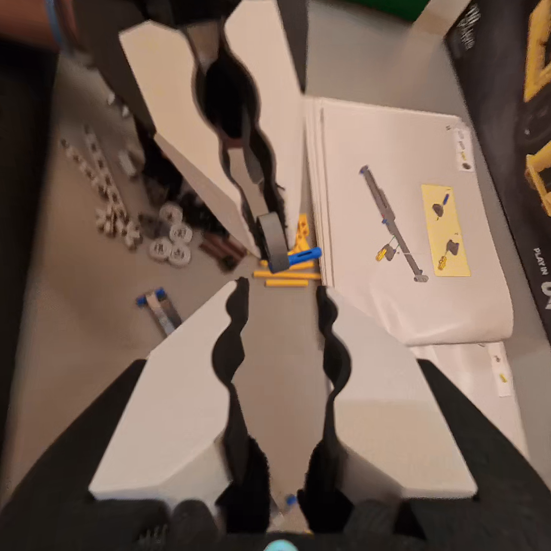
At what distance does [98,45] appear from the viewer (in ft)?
0.498

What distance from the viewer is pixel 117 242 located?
0.302m

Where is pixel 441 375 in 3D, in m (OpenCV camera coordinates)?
(0.043, 0.026, 0.084)

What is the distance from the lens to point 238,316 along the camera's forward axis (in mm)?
120

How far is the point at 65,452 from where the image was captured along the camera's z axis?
2.63 inches

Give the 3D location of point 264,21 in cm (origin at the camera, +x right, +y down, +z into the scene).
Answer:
(-0.4, -10.1, 15.8)

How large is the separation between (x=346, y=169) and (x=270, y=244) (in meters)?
0.255

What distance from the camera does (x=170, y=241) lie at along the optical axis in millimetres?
309

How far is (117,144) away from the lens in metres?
0.329

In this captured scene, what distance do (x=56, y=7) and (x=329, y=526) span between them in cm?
41.6

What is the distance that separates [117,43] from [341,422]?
0.537ft

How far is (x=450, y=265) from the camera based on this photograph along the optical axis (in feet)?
1.153

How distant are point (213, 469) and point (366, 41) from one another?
1.594ft

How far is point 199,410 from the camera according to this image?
0.076 meters

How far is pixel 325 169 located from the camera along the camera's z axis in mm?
364

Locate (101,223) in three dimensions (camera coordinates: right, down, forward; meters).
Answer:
(-0.141, -0.039, 0.297)
